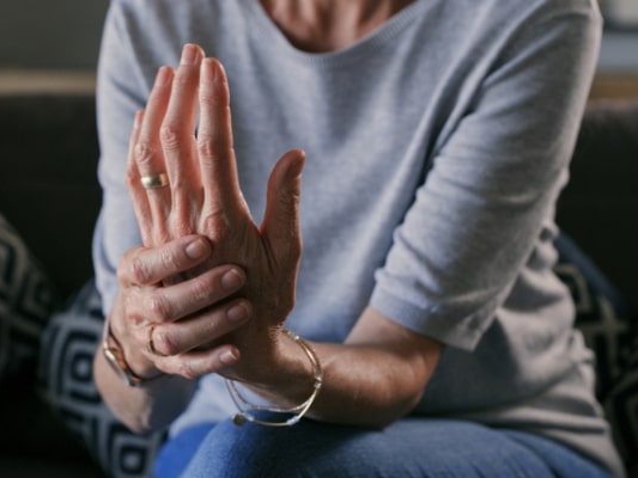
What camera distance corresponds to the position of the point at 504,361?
1.06 meters

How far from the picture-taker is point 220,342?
0.78 m

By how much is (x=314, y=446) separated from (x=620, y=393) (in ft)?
2.06

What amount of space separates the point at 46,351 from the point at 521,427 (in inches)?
31.2

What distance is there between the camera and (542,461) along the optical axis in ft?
3.32

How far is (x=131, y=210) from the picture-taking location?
3.35 ft

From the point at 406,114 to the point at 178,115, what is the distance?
34cm

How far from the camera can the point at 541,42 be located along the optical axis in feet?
3.14

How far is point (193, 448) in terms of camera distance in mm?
1079

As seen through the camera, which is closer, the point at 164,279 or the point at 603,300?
the point at 164,279

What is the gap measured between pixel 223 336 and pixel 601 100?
3.27 ft

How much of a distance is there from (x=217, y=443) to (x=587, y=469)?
0.44 m

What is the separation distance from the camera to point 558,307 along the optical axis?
3.74ft

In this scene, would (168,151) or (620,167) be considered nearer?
(168,151)

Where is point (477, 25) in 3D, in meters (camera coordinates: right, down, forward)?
(0.17, -0.22, 0.98)

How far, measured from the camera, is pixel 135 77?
1.06 metres

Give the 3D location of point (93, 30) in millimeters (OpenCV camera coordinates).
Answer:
(-564, -524, 2340)

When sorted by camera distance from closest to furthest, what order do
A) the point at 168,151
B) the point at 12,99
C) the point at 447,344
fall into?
the point at 168,151 < the point at 447,344 < the point at 12,99

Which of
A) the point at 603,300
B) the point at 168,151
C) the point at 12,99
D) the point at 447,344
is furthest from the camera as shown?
the point at 12,99

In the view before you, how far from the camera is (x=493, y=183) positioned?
942 mm

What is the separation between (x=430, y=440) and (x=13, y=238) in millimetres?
889

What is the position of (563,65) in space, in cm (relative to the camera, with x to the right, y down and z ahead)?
(25, -18, 96)

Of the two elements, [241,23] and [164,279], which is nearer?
[164,279]
